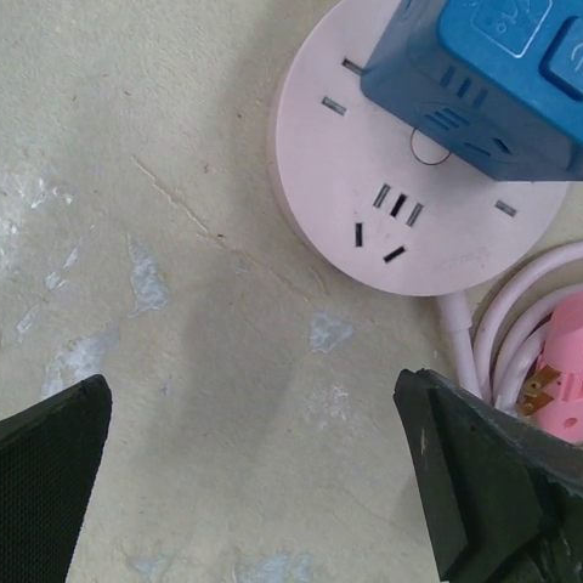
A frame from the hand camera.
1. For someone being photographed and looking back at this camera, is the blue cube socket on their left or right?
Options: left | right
left
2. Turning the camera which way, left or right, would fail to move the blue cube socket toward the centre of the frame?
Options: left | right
left
